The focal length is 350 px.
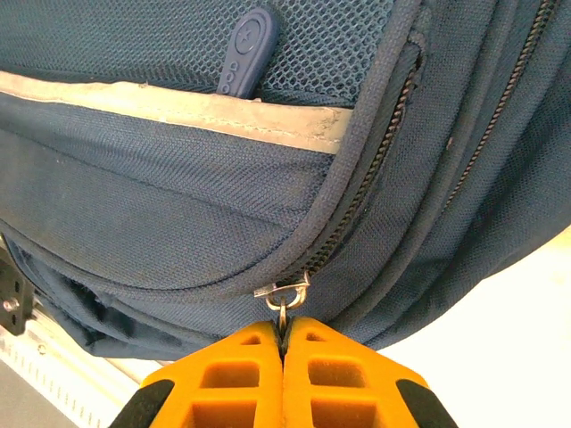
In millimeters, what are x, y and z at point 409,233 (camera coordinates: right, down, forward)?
(37, 6, 105)

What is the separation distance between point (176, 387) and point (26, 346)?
0.377 meters

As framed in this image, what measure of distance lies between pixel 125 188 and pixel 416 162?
0.282ft

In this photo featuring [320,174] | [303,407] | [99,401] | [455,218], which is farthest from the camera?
[99,401]

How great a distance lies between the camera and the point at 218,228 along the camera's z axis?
0.300ft

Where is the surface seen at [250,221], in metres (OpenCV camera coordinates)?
(-0.009, 0.002, 0.089)

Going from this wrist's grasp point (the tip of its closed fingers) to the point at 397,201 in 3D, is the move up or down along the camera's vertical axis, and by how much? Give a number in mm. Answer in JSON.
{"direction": "up", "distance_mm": 39}

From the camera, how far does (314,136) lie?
7.8cm

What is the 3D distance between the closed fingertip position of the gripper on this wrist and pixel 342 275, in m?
0.025

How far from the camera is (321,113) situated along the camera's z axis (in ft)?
0.252

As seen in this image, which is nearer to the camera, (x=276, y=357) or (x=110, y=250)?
(x=276, y=357)

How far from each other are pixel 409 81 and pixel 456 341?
14.5 centimetres

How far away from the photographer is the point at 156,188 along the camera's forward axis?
0.102 metres

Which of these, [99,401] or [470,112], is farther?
[99,401]

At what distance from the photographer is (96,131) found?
101mm

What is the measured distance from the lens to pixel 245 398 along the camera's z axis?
5.9 cm

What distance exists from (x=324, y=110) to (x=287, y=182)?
0.018 meters

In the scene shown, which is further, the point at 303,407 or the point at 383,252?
the point at 383,252

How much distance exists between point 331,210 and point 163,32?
2.71 inches

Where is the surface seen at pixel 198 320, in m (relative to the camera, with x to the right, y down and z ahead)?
(-0.028, 0.034, 0.111)

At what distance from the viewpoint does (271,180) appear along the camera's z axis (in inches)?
3.26

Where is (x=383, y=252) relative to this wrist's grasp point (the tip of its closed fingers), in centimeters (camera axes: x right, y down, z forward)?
(2.8, -2.4, 1.1)

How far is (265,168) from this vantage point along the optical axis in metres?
0.083

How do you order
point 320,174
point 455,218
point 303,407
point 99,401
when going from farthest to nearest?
point 99,401 → point 455,218 → point 320,174 → point 303,407

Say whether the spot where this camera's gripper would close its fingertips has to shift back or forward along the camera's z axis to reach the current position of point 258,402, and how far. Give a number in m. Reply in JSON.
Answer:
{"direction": "back", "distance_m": 0.037}

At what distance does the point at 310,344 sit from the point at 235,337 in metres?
0.018

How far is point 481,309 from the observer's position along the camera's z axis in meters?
0.166
